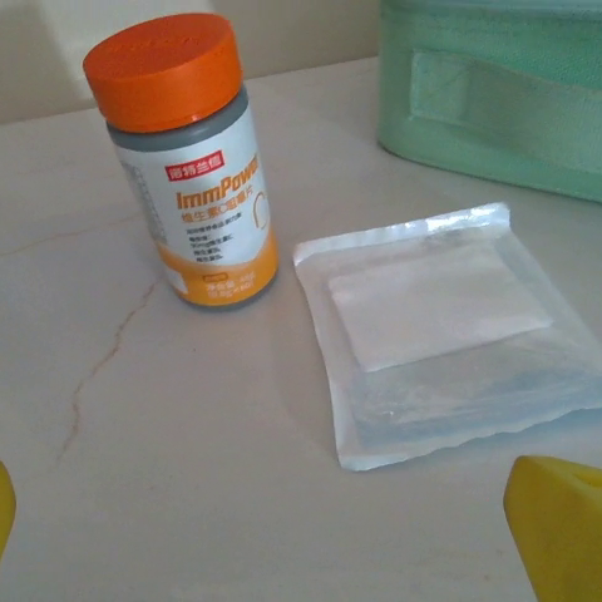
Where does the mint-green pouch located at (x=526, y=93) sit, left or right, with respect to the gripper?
right
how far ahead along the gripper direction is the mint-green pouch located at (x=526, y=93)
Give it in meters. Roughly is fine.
around 0.15 meters
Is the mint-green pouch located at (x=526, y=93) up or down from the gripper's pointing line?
up
